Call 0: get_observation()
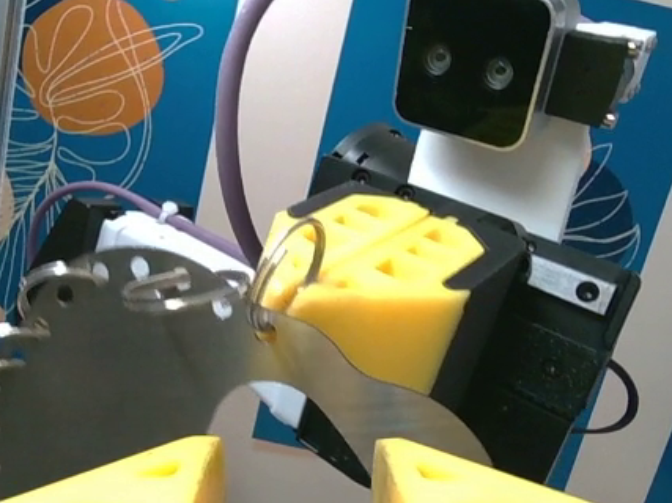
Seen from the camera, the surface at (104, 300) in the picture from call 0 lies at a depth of 11.2 cm.
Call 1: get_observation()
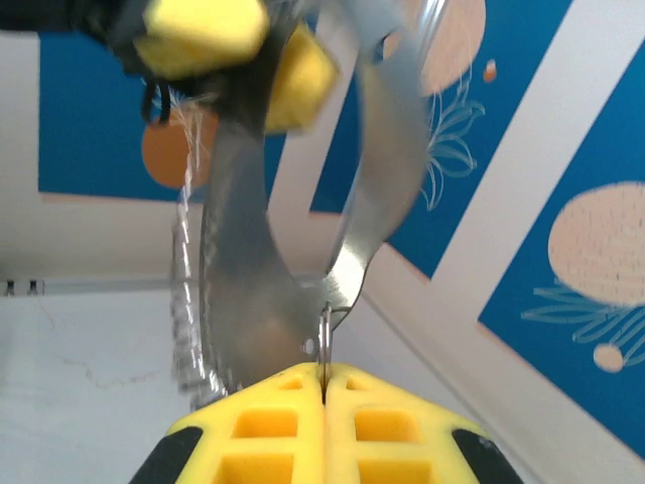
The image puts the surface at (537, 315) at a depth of 63.3 cm.
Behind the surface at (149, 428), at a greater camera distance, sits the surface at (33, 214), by 16.4 cm.
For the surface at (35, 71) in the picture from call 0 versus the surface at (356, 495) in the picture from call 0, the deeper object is the surface at (356, 495) in the picture from call 0.
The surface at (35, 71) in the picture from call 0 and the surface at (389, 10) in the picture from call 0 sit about 40.8 cm from each other.
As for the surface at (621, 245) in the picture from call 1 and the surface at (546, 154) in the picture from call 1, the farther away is the surface at (546, 154) in the picture from call 1.
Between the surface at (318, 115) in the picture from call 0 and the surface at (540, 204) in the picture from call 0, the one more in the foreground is the surface at (540, 204) in the picture from call 0.
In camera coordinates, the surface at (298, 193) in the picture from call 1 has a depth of 89.5 cm.
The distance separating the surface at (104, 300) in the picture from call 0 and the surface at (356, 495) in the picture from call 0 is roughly 77.1 cm.
